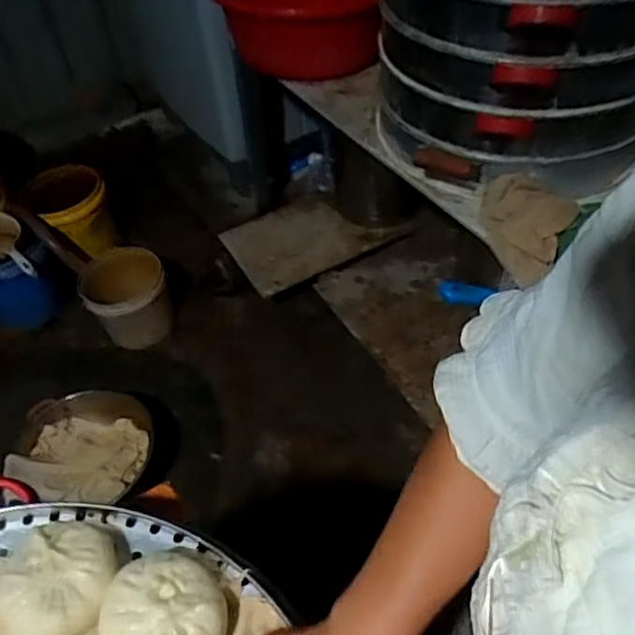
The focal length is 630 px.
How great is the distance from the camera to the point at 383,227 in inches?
76.71

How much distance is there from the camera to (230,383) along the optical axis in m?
1.82

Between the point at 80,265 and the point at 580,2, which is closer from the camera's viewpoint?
the point at 580,2

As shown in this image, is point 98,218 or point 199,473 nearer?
point 199,473

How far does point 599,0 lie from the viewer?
36.03 inches

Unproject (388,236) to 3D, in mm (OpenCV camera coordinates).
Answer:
(218, -250, 1932)

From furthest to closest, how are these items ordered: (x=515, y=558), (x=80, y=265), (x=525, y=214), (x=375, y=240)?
(x=375, y=240) > (x=80, y=265) > (x=525, y=214) > (x=515, y=558)

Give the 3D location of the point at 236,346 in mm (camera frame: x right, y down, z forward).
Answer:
(-236, 83, 1824)

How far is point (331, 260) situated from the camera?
1.90 m

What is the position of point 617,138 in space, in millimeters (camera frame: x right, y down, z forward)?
(529, -316, 1104)

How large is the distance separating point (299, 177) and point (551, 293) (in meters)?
1.87

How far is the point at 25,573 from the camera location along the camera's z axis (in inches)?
19.79

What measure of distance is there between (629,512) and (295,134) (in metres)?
1.92

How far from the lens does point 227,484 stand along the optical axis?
1.52 meters

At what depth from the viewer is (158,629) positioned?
467 mm

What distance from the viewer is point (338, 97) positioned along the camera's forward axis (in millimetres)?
1387

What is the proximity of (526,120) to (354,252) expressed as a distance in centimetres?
92.9

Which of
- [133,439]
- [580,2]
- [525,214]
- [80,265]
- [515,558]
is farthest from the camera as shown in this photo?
[80,265]

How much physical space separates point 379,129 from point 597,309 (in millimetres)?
988

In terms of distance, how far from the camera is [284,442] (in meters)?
1.59

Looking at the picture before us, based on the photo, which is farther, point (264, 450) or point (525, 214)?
point (264, 450)

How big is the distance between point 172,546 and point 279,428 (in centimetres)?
106.6

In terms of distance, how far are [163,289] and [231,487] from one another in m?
0.60
